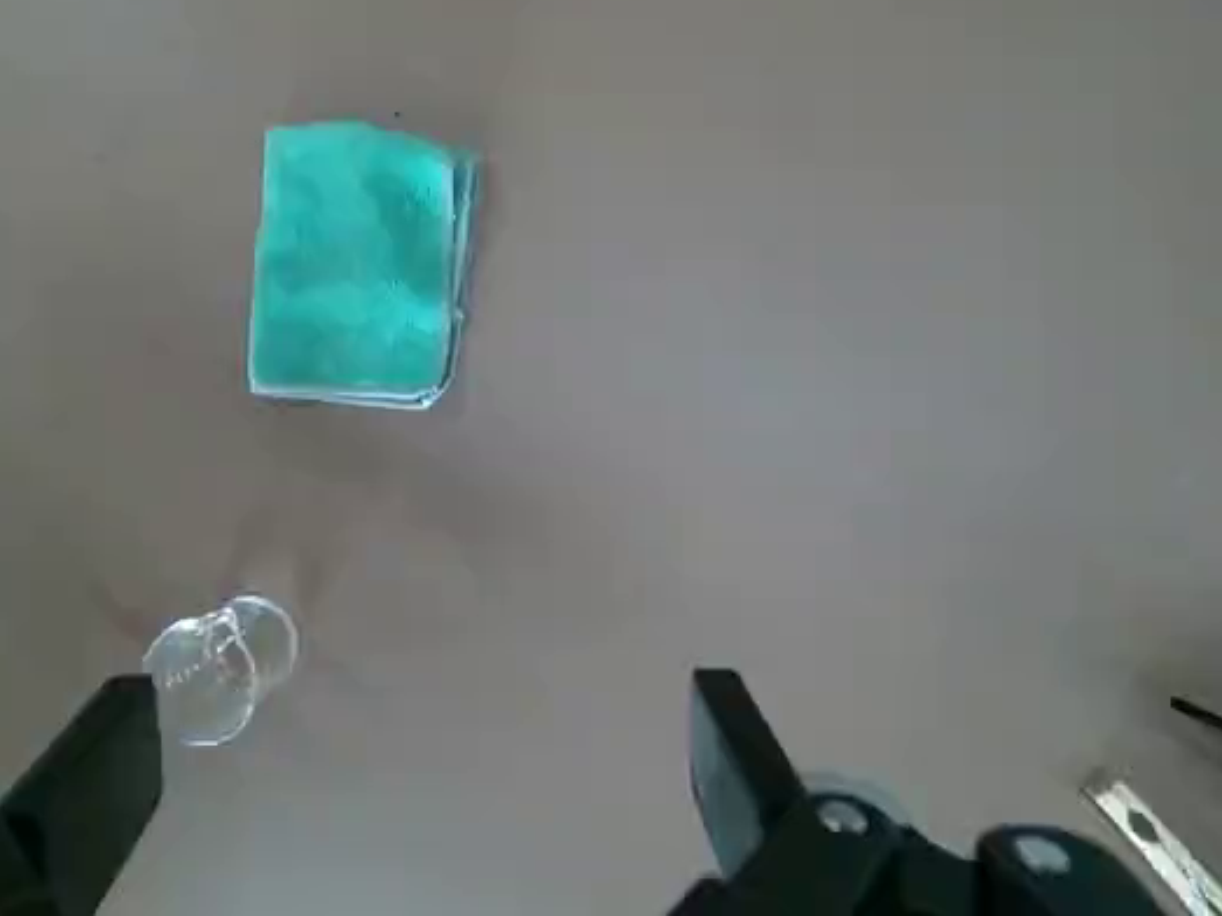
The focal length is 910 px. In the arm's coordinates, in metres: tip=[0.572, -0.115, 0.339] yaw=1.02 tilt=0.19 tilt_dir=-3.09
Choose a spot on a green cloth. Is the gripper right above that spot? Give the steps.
Green cloth: pixel (358, 265)
Spot straight below the gripper: (538, 487)
Gap right in the picture ~ -0.094 m
Gap up in the picture ~ 0.120 m
Picture right, in the arm's axes = (cos(yaw), sin(yaw)) = (cos(1.02), sin(1.02)) = (0.523, 0.852)
Picture up, in the arm's axes = (-sin(yaw), cos(yaw)) = (-0.852, 0.523)
Move = gap right * picture right + gap up * picture up = -0.094 * (0.523, 0.852) + 0.120 * (-0.852, 0.523) = (-0.151, -0.017) m
Goal = tip + move = (0.572, -0.115) + (-0.151, -0.017) = (0.421, -0.132) m
Distance to move = sqrt((-0.151)**2 + (-0.017)**2) = 0.152 m
Lined up (within 0.02 m)? 0.152 >= 0.02, so no
